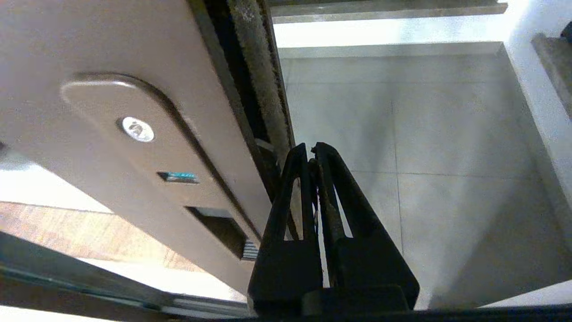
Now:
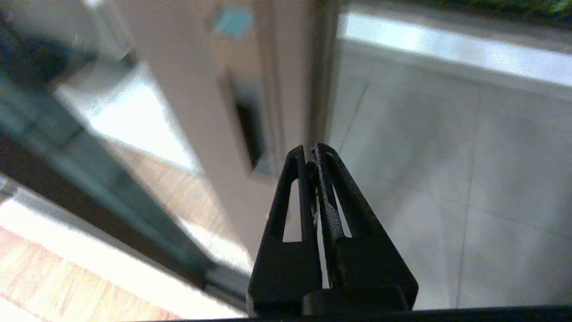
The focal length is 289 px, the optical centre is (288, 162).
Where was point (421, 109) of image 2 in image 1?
[341, 96]
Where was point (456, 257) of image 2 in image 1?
[395, 223]
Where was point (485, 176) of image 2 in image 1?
[407, 142]
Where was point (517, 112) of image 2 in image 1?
[424, 77]
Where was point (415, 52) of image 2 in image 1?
[325, 45]
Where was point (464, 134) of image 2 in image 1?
[382, 109]
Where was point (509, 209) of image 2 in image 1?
[434, 166]
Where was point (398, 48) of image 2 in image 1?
[310, 46]
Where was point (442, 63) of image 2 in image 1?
[351, 50]
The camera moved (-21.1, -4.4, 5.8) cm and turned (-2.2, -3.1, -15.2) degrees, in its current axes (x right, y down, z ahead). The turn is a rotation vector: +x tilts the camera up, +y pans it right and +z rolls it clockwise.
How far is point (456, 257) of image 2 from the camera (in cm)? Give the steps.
Match in image 1: (395, 223)
Lens distortion: small
Corrected for the turn = (395, 223) rotated by (2.2, 3.1, 15.2) degrees = (393, 241)
Parallax in x = 393 - 456 = -63 px
Pixels from centre = 393 - 288 = 105 px
Depth = (focal length · move right - pixels from centre · move ahead) / parallax = (289 · (-21.1) - 105 · 5.8) / (-63) = (-6097.9 - 609) / (-63) = -6706.9 / (-63) = 106.5 cm
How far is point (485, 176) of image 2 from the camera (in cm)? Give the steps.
Match in image 1: (407, 142)
Lens distortion: small
Corrected for the turn = (407, 142) rotated by (2.2, 3.1, 15.2) degrees = (428, 165)
Parallax in x = 428 - 485 = -57 px
Pixels from centre = 428 - 288 = 140 px
Depth = (focal length · move right - pixels from centre · move ahead) / parallax = (289 · (-21.1) - 140 · 5.8) / (-57) = (-6097.9 - 812) / (-57) = -6909.9 / (-57) = 121.2 cm
